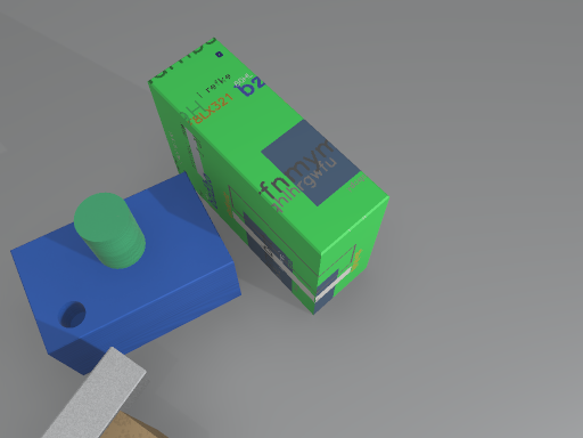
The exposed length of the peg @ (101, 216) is 3.1 cm.
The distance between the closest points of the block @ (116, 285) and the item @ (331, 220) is 0.8 cm.
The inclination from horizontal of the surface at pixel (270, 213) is 89°.
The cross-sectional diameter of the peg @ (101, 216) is 2.2 cm.
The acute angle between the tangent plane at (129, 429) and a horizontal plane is 0°.
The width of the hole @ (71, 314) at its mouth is 1.2 cm.
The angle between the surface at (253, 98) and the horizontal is 0°.
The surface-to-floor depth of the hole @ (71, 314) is 1.6 cm.
